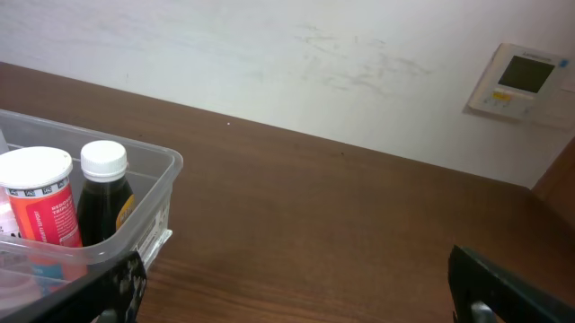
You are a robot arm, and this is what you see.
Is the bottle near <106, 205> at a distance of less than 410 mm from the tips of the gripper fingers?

Yes.

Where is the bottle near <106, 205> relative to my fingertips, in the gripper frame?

140 mm to the left, 54 mm down and 118 mm forward.

